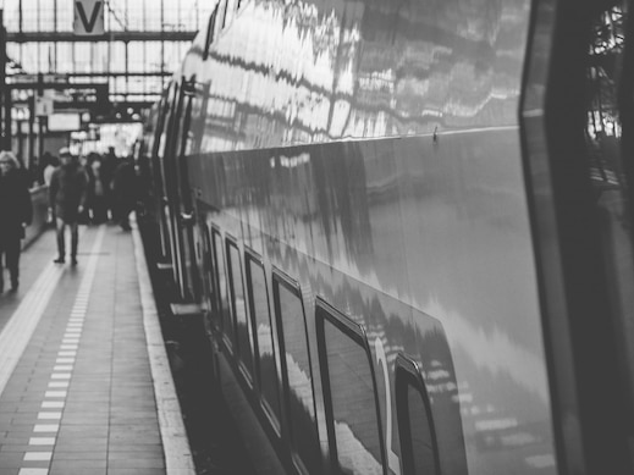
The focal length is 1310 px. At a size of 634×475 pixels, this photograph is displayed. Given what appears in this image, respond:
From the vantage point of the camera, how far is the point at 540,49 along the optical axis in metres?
1.96

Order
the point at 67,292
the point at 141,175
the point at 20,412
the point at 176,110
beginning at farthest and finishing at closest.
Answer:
the point at 141,175 > the point at 67,292 > the point at 176,110 > the point at 20,412

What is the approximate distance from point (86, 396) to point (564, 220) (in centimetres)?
844

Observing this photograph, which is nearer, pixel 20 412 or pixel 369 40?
pixel 369 40

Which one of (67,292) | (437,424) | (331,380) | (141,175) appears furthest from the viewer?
(141,175)

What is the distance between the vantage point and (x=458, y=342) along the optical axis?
2510mm

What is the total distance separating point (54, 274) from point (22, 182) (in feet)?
10.0

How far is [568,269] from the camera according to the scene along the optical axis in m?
1.89

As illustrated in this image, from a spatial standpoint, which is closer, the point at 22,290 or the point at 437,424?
the point at 437,424

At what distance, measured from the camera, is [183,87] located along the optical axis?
1244cm

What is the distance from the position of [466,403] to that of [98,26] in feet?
57.7

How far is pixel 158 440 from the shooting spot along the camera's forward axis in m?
8.43

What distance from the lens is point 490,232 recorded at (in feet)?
7.35

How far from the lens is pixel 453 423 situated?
2597 millimetres

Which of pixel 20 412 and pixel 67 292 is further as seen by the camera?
pixel 67 292

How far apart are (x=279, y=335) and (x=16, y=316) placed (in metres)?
9.64

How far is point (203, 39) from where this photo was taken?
10.6m

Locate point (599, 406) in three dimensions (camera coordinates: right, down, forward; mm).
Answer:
(399, 239, 1855)

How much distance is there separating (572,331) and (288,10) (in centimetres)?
344

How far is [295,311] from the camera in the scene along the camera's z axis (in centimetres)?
501

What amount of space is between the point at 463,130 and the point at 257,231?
3.53 m

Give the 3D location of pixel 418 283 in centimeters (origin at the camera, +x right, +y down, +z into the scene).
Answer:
(22, 10, 280)

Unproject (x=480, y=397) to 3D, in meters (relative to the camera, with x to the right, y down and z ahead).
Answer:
(0.30, 0.29, 2.39)
